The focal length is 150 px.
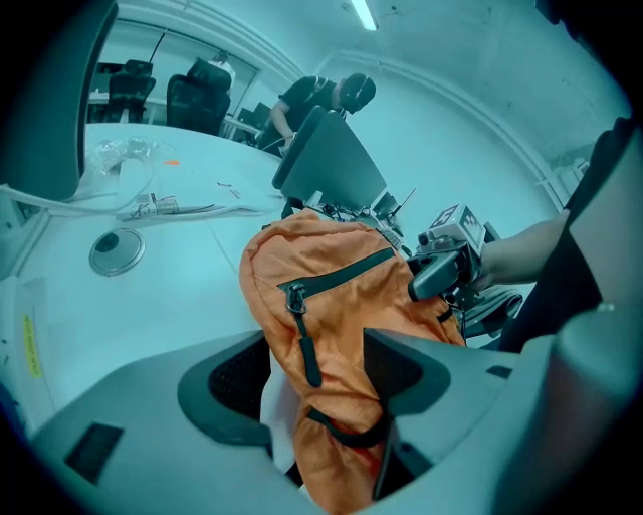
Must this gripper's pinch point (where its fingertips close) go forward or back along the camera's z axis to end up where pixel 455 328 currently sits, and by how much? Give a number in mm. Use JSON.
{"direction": "forward", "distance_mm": 41}

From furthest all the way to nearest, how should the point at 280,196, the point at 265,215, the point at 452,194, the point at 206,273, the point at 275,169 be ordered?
the point at 452,194 → the point at 275,169 → the point at 280,196 → the point at 265,215 → the point at 206,273

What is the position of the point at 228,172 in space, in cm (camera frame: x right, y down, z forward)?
(-24.4, -22.4, 33.1)

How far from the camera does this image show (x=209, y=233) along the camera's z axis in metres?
0.18

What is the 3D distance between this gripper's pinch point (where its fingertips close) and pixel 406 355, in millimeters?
67

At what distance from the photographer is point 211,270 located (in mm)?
149

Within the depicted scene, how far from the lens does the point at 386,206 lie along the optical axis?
4.660 ft

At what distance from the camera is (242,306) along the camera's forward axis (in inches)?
5.71

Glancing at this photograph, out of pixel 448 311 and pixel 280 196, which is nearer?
pixel 448 311

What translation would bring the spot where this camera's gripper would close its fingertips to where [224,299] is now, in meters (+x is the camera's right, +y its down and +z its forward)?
(-0.108, -0.011, 0.028)

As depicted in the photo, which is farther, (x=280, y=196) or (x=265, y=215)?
(x=280, y=196)

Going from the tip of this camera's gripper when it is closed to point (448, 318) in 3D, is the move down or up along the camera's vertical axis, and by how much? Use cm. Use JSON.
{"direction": "down", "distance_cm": 2.5}

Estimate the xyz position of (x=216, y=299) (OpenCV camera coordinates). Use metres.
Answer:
(-0.105, 0.042, 0.132)

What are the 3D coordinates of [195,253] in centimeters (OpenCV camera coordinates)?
(-14.7, -0.4, 14.7)

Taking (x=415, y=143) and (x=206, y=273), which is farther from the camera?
(x=415, y=143)

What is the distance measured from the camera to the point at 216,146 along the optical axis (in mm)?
436

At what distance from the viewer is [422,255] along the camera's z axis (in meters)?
0.23

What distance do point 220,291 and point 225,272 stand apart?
26mm

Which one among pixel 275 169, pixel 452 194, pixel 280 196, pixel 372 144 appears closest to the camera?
pixel 280 196

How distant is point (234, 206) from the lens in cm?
23.3

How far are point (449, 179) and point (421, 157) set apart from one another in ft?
1.60

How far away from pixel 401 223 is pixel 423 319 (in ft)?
7.14

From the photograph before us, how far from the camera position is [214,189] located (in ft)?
0.76

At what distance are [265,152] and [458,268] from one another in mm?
1076

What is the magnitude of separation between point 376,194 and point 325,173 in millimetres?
623

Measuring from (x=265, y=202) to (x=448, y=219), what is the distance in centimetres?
36.4

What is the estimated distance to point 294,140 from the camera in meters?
0.30
